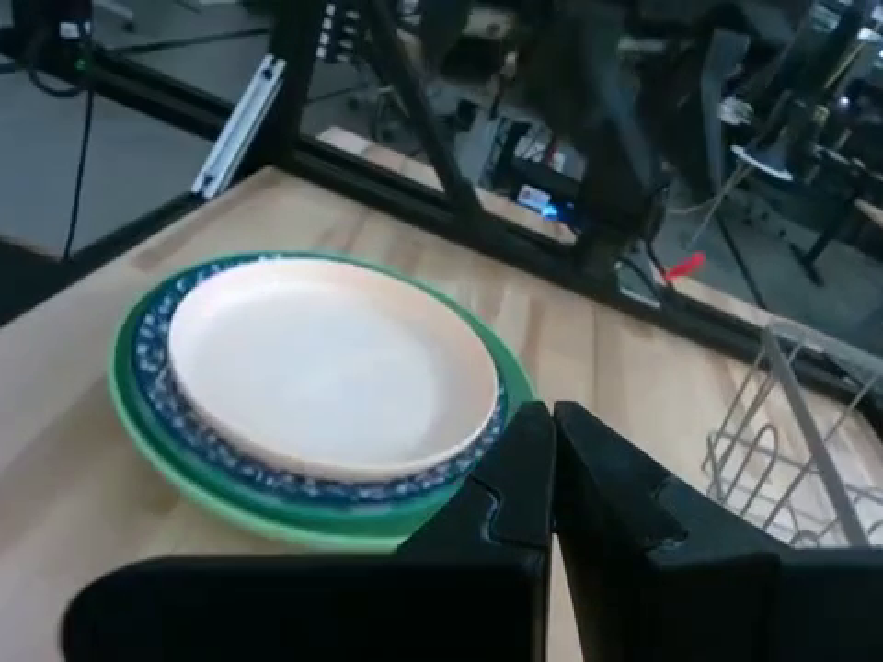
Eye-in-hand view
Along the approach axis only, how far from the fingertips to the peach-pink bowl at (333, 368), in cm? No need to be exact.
Roughly 21 centimetres
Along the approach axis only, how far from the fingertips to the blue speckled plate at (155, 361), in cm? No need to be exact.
Roughly 18 centimetres
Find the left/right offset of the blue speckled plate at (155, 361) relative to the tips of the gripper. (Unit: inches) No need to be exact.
Left: 7 inches
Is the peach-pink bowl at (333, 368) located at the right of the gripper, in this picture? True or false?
False
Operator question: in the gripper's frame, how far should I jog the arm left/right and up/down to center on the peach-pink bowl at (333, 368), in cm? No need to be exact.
Left: 11 centimetres, down: 8 centimetres
